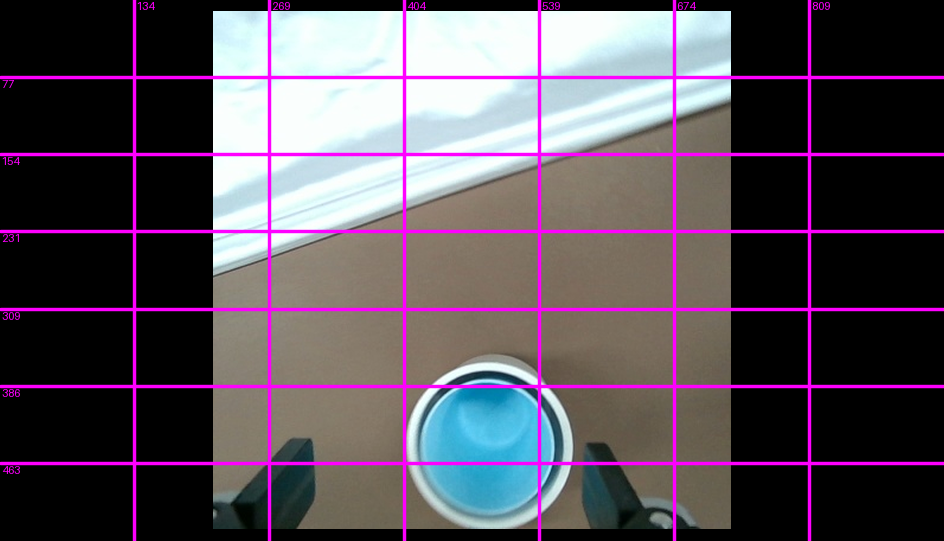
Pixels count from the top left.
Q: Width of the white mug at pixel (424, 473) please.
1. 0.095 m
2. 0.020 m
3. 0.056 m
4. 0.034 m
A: 1.
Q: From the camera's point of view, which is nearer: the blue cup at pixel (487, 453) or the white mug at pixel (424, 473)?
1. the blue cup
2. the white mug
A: 2.
